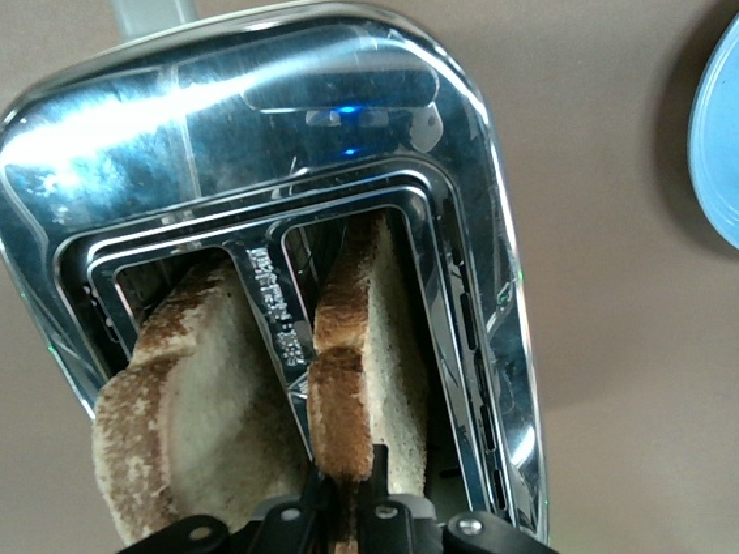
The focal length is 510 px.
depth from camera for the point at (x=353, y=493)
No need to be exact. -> 134 mm
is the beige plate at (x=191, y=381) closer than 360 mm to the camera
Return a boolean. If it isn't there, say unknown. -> unknown
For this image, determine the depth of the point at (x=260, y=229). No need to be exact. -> 145 mm
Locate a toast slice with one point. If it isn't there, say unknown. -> (x=367, y=369)
